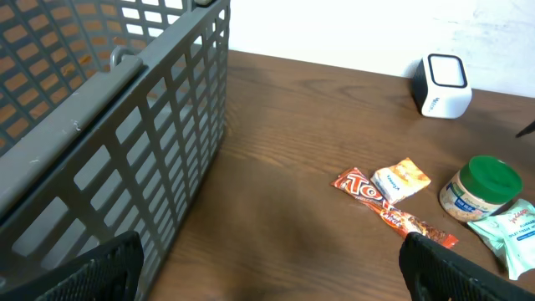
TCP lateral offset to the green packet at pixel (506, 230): 12.8 inches to the right
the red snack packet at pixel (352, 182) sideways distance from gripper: 5.0 inches to the right
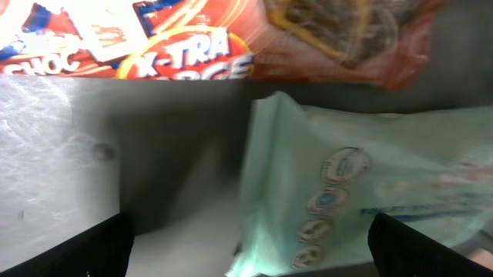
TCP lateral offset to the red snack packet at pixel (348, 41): 1.1 inches to the right
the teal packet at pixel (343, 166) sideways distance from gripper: 1.1 inches to the right
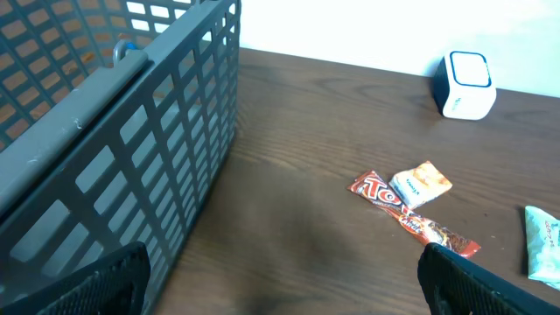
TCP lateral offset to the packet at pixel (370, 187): 5.0 inches to the right
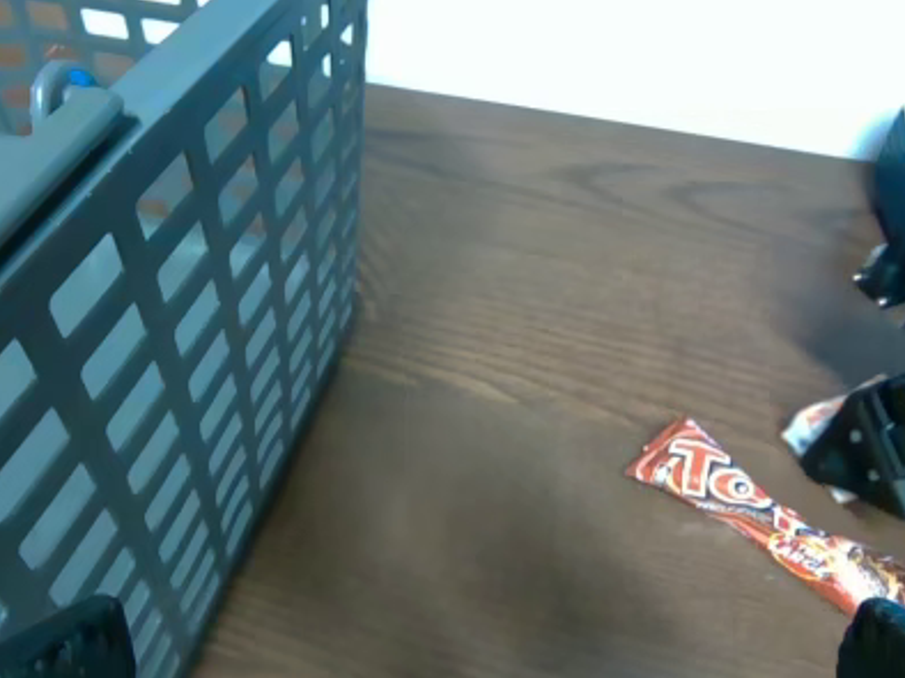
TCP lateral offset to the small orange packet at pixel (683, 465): 4.4 inches to the right
